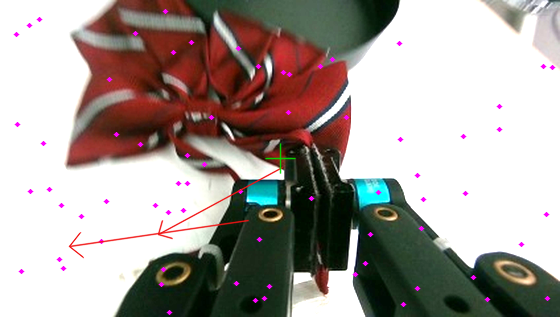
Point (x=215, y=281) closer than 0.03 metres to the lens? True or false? false
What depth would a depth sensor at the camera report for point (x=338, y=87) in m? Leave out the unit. 0.138
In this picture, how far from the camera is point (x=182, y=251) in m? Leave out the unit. 0.134
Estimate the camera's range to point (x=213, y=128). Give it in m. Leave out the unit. 0.146
